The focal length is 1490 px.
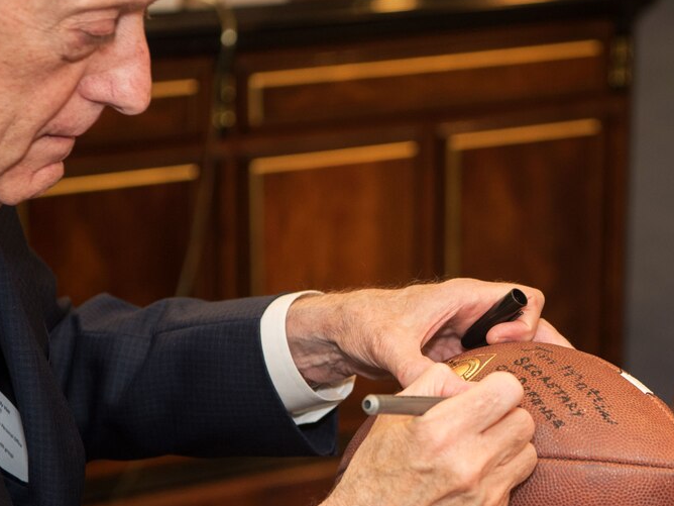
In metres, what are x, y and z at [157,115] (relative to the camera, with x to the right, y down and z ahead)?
(-0.36, -0.28, 3.03)

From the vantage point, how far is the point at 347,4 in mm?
3163

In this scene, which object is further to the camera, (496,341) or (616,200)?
(616,200)

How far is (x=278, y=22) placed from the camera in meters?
3.07

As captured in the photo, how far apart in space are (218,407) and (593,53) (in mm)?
1950

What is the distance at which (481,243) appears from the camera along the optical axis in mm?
3429

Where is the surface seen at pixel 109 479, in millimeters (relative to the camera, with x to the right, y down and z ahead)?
(-477, 474, 3143)

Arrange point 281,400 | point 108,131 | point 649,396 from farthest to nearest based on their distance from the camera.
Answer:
point 108,131 > point 281,400 > point 649,396

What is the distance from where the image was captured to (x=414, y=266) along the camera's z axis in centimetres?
335

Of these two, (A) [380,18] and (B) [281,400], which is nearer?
(B) [281,400]

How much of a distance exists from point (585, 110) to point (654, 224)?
1605 mm

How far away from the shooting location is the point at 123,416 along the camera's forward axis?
5.58 feet

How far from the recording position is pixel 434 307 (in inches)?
58.0

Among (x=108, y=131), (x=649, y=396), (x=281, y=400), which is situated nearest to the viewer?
(x=649, y=396)

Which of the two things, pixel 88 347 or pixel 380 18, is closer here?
pixel 88 347

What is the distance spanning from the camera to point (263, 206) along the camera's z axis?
3.19 m

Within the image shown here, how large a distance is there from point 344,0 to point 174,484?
3.60 ft

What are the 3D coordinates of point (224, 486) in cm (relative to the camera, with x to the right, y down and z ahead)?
(-24, 50, 321)

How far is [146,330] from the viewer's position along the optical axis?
1720 millimetres

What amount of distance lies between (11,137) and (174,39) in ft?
5.65

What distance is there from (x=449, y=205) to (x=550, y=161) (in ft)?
0.89

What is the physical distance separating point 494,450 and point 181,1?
207 centimetres

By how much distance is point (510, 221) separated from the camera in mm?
3442
